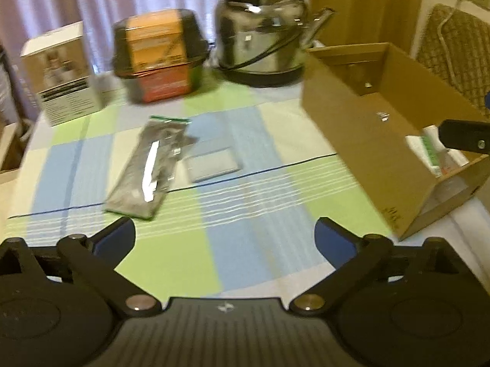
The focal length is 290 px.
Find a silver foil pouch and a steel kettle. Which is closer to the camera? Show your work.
Silver foil pouch: at (146, 178), depth ≈ 40.4 cm
Steel kettle: at (266, 30), depth ≈ 54.9 cm
Comparison: 40.4 < 54.9
Closer to the camera: silver foil pouch
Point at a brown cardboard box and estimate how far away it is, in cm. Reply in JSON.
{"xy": [386, 74], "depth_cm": 55.0}
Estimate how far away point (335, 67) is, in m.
0.518
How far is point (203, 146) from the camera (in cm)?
50.2
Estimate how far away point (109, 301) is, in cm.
6.0
